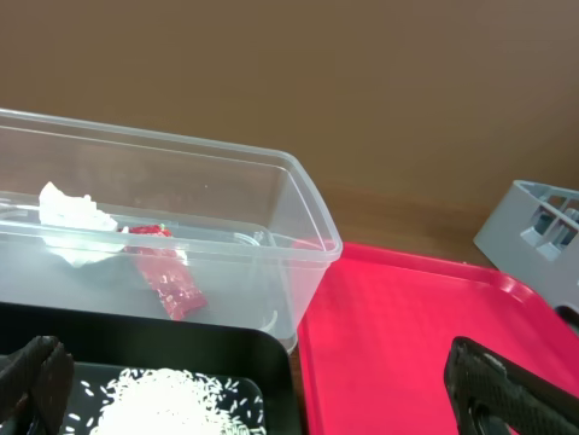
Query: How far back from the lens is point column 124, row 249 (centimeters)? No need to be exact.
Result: 23 cm.
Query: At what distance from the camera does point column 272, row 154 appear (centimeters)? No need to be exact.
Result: 41 cm.
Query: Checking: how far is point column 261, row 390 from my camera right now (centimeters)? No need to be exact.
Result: 28 cm.
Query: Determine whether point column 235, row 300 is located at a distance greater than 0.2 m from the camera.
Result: Yes.
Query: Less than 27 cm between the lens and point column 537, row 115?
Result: No.
